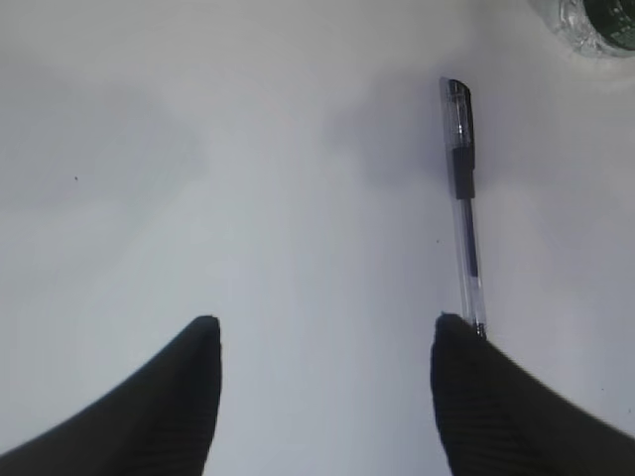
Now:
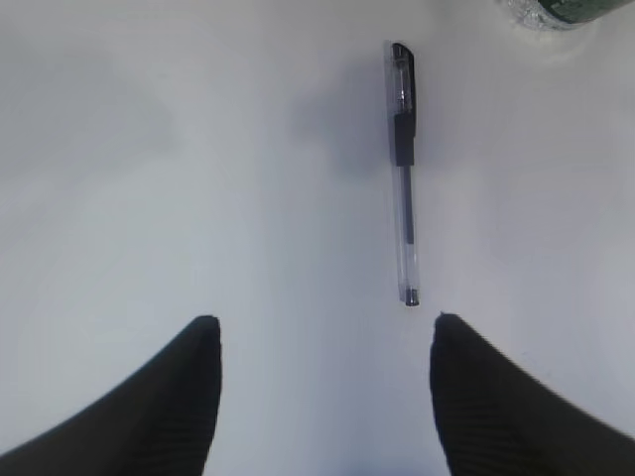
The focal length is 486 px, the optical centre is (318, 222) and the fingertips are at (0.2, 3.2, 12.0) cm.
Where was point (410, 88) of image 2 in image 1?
[468, 122]
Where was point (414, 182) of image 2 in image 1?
[475, 214]
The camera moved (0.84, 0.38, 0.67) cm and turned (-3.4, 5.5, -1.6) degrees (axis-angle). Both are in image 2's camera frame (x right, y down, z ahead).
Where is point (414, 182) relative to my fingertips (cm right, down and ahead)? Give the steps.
Match in image 1: (475, 214)
Lens distortion: small
With the camera's turn undone = (475, 214) rotated by (3.4, -5.5, 1.6) degrees = (426, 189)
Parallax in x = 426 − 414 = 12 px
Pixels from centre = 426 − 318 = 108 px
Depth = (focal length × move right − pixels from centre × move ahead) ÷ parallax = (486 × 0.84 − 108 × 0.67) ÷ 12 = (408.24 − 72.36) ÷ 12 = 335.88 ÷ 12 = 28.0 cm
Right of the camera = (x − centre x) × depth ÷ focal length = (414 − 318) × 28.0 ÷ 486 = 5.5 cm
Down from the camera = (y − centre y) × depth ÷ focal length = (182 − 222) × 28.0 ÷ 486 = -2.3 cm
Offset = (right, down, depth) − fingertips = (5.5, -2.3, 28.0) − (0.2, 3.2, 12.0) = (5.3, -5.5, 16.0) cm
Is that point where the fingertips would close? no
